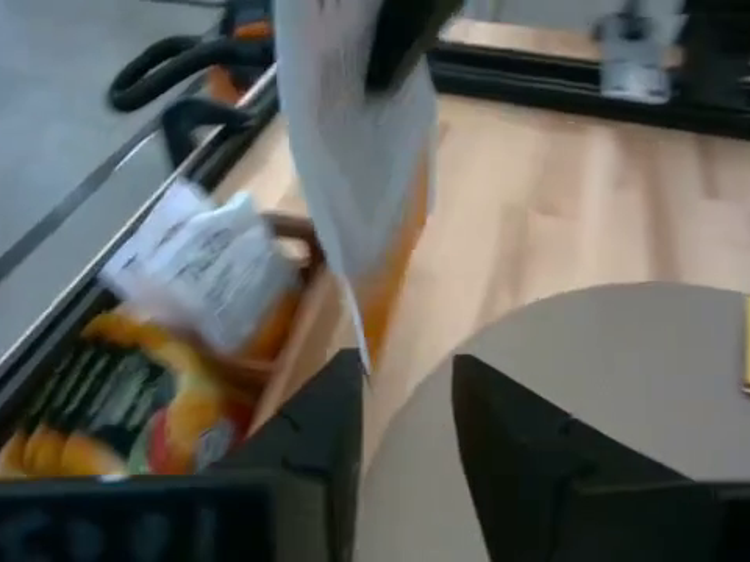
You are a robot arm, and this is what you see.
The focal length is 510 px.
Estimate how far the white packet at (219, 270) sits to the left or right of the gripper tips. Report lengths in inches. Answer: left by 3.2 inches
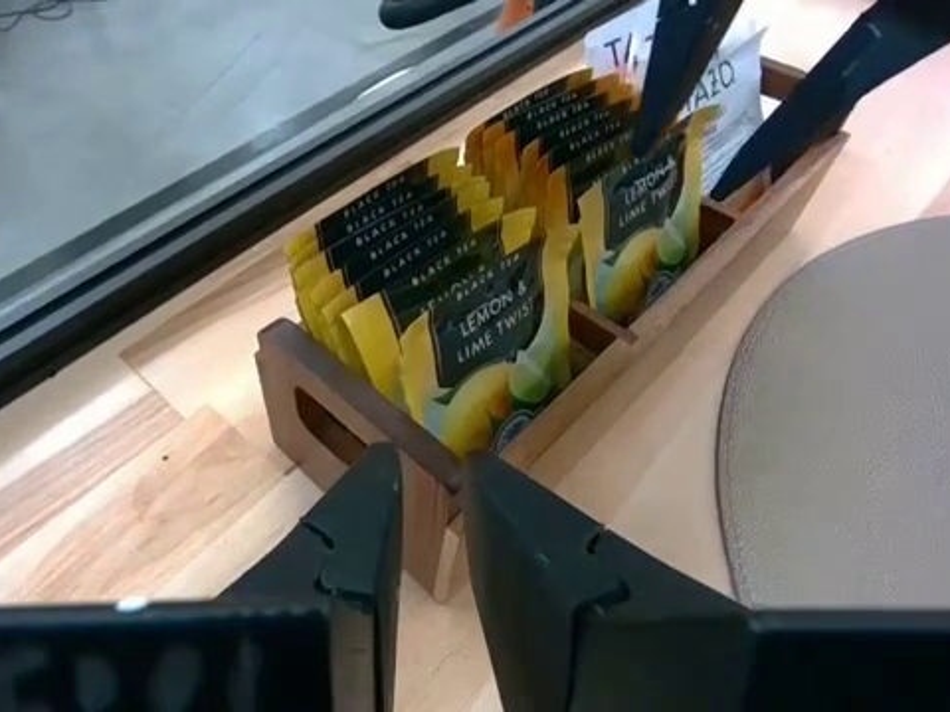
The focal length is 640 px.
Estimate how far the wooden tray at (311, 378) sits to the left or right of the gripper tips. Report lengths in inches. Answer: left by 1.1 inches
